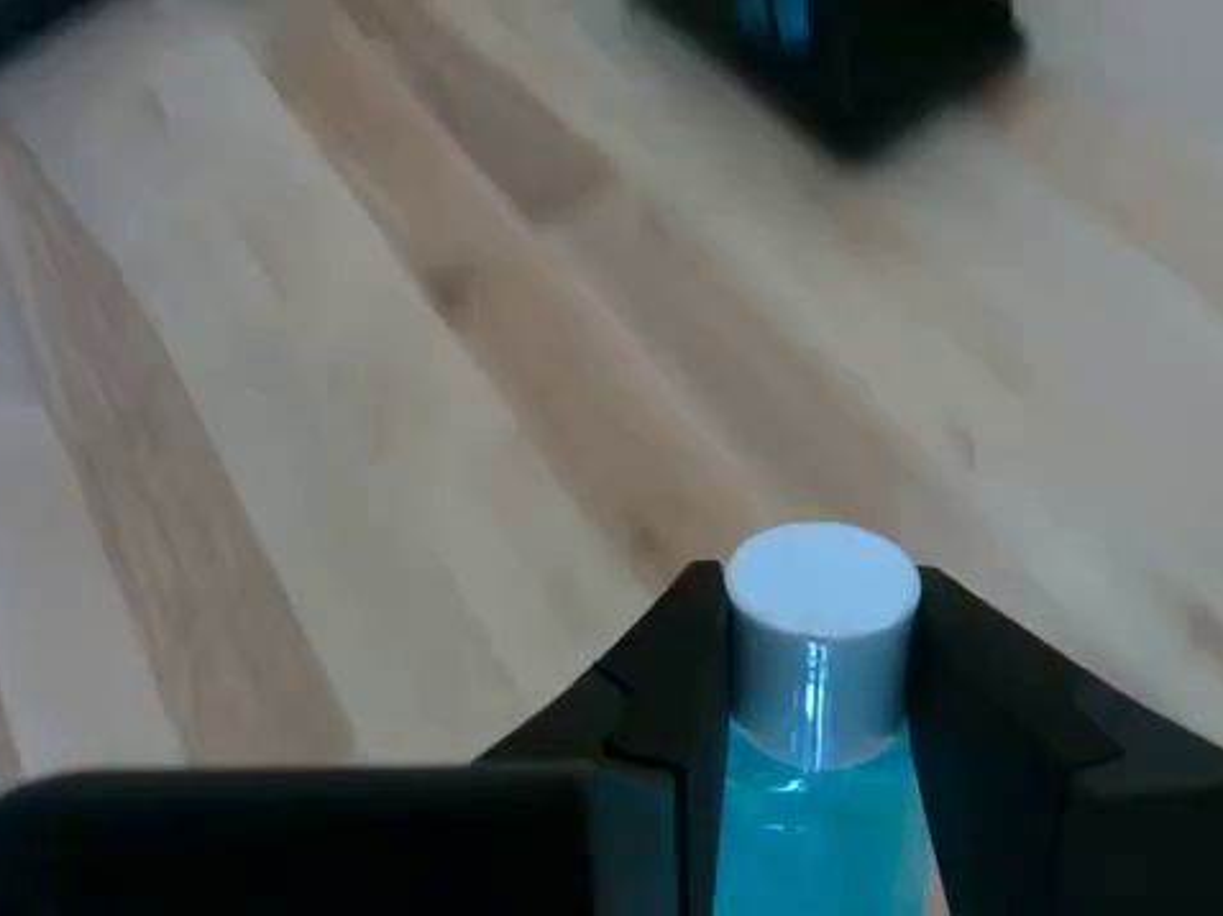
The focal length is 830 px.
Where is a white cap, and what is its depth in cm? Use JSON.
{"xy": [820, 574], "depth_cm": 9.4}
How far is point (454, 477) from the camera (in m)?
0.26
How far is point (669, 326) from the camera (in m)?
0.26
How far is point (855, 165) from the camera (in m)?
0.28
